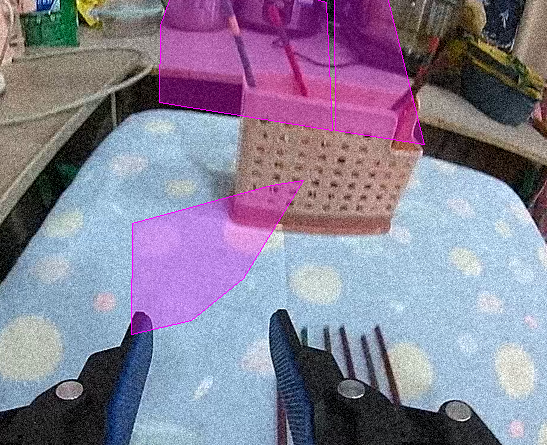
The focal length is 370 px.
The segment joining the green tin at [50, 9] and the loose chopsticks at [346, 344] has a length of 72.4 centimetres.
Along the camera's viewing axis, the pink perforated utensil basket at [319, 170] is 34.8 centimetres out.
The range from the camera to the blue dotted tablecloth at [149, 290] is 30.2 centimetres.
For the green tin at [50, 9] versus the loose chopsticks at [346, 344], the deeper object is the green tin.
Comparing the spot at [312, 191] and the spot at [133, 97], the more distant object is the spot at [133, 97].
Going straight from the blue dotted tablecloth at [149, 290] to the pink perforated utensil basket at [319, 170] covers 19.1 centimetres.
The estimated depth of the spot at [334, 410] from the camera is 7.5 centimetres.
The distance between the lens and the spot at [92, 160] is 42.2 centimetres.
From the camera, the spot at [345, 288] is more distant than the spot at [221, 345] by 6.3 centimetres.
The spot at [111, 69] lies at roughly 48.7 centimetres from the camera.
